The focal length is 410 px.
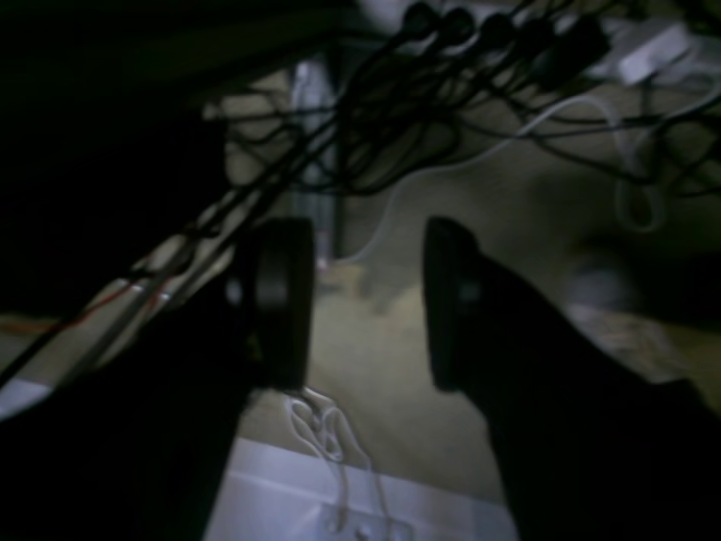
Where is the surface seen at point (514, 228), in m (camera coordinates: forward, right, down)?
(0.397, 0.148, -0.041)

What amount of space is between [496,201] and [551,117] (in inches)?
3.32

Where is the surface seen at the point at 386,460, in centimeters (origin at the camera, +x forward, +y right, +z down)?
(48.7, 3.1, 22.5)

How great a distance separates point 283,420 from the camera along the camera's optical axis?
45.8 centimetres

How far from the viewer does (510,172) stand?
37.9cm

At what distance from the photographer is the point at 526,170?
377 mm

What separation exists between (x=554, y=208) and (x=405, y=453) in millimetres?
318

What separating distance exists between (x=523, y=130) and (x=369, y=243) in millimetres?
174

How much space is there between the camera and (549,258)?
40.3cm

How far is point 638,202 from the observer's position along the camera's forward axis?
37.3cm

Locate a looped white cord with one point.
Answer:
(324, 427)

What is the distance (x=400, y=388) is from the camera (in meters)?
0.467

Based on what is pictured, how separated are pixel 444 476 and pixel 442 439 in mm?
47

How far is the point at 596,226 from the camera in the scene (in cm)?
38.6

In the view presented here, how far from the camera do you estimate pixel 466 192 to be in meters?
0.390
